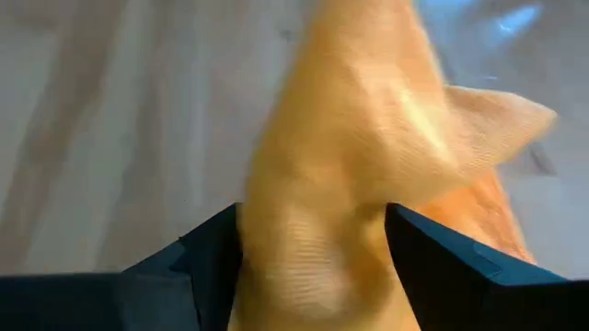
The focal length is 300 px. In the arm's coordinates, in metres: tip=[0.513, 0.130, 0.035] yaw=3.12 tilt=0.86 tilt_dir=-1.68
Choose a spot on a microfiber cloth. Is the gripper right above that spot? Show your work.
Microfiber cloth: pixel (381, 136)
Going straight down, the gripper lands at: (324, 217)
Offset right in the image ≈ 0.020 m
Offset up in the image ≈ 0.028 m
Image right, in the arm's axes = (cos(yaw), sin(yaw)) = (cos(3.12), sin(3.12)) = (-1.000, 0.022)
Image up, in the arm's axes = (-sin(yaw), cos(yaw)) = (-0.022, -1.000)
Move = offset right * image right + offset up * image up = 0.020 * (-1.000, 0.022) + 0.028 * (-0.022, -1.000) = (-0.021, -0.028) m
New position = tip + move = (0.513, 0.130) + (-0.021, -0.028) = (0.492, 0.102) m
Length of the move = sqrt((-0.021)^2 + (-0.028)^2) = 0.035 m
Lined up (within 0.02 m)? 0.035 >= 0.02, so no
